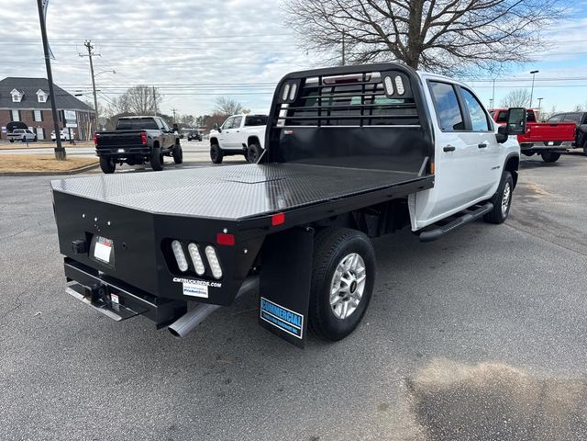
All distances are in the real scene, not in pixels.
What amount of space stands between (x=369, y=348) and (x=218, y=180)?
196 centimetres

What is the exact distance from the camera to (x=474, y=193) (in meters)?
5.65

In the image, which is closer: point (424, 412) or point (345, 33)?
point (424, 412)

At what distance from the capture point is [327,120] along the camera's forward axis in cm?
513

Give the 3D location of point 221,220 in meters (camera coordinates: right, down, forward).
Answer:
(-0.37, 0.00, 2.23)

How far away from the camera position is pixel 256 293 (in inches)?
167

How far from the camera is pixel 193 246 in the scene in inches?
94.1

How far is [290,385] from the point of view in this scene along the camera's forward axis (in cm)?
280

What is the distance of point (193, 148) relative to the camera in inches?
1339

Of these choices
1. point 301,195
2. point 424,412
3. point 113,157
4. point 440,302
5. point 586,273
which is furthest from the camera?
point 113,157

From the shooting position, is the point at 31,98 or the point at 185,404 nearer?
the point at 185,404

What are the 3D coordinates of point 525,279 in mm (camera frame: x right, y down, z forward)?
(2420, 618, 4602)

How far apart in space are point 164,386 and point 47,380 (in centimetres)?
77

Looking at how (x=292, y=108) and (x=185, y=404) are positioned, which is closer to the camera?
(x=185, y=404)

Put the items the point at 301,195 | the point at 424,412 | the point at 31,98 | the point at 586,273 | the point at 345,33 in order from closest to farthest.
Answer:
1. the point at 424,412
2. the point at 301,195
3. the point at 586,273
4. the point at 345,33
5. the point at 31,98

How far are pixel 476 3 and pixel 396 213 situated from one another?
17.6 meters

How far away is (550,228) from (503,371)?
4825 mm

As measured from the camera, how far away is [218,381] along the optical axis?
2.85m

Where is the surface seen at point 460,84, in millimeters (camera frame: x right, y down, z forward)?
(2030, -1652, 5340)

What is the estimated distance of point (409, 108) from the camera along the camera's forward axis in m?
4.50

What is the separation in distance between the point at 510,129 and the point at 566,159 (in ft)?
53.0

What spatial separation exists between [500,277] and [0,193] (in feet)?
35.8

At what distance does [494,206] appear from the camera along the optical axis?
22.0 feet
